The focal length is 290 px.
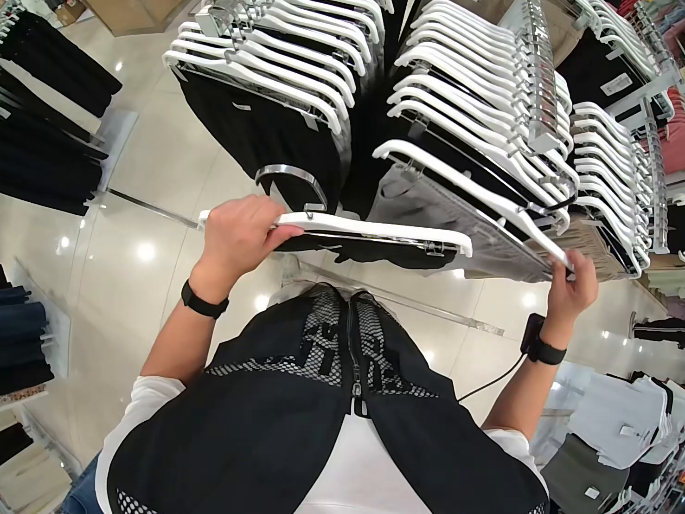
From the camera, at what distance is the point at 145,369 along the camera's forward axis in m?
0.31

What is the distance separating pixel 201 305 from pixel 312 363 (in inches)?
6.19

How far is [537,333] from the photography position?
1.187 feet

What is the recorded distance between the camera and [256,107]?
1.360ft

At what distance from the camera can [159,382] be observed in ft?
0.96

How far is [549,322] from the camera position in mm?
334

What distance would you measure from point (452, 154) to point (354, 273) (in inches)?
46.03

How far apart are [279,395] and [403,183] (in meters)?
0.31

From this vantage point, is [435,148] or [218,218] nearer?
[218,218]

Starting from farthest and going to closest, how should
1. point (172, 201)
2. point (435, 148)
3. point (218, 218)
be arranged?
1. point (172, 201)
2. point (435, 148)
3. point (218, 218)

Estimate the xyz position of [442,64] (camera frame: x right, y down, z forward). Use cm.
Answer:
(15.0, -27.9, 32.7)

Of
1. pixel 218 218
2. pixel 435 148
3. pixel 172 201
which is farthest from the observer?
pixel 172 201

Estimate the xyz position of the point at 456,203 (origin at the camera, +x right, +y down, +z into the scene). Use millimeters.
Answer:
(154, -71, 359)

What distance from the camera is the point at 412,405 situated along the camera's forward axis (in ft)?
0.84

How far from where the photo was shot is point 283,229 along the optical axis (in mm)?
311

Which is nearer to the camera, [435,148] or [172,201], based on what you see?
[435,148]

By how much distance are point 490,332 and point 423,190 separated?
156.5 cm

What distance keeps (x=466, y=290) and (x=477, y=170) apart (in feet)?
4.25

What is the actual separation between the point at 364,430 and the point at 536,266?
1.131 feet

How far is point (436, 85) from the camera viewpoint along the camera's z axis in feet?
1.16

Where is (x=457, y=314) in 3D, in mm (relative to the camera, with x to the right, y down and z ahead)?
(677, 344, 1562)

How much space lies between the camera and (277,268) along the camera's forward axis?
1.40 meters
